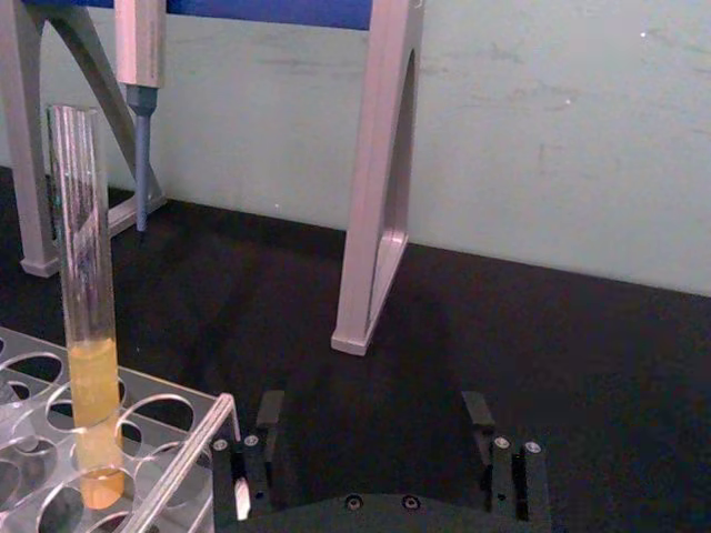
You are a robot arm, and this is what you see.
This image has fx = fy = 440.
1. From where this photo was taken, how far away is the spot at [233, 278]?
383mm
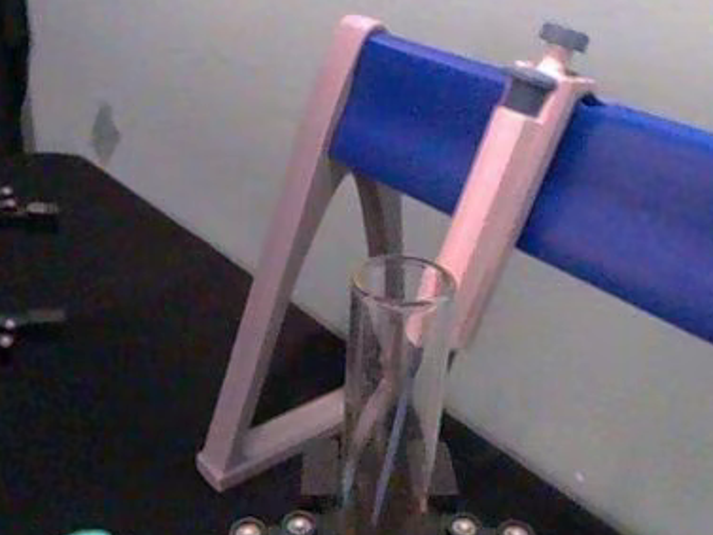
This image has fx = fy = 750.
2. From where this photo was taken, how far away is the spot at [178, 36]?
679mm
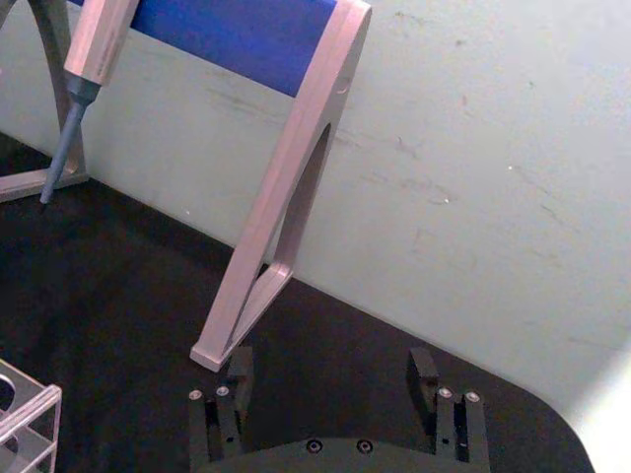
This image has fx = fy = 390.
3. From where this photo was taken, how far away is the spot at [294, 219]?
380mm
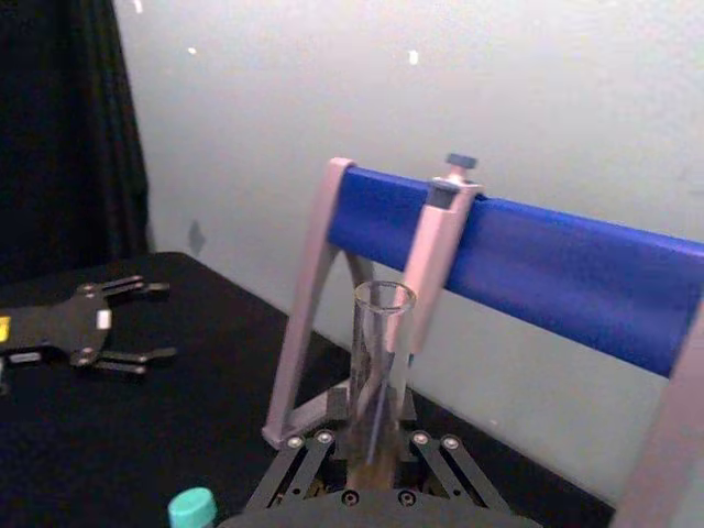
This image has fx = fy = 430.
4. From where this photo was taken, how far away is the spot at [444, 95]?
397mm
